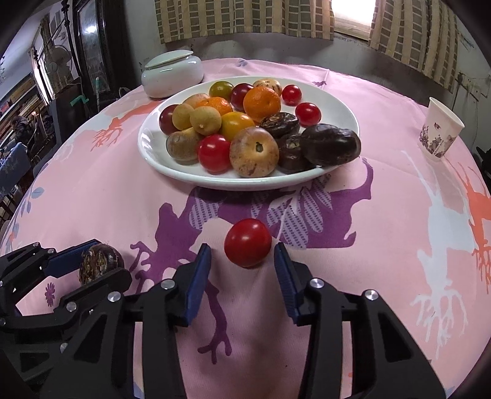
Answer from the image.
what's the real distance the red cherry tomato at pixel <248, 241> to the white plate at pixel <336, 114>
Give it in centimetres. 19.7cm.
Width of the red cherry tomato at pixel <248, 241> please. Give it in centimetres. 3.0cm.
Which one's further back, the red cherry tomato at pixel <248, 241> or the white plate? The white plate.
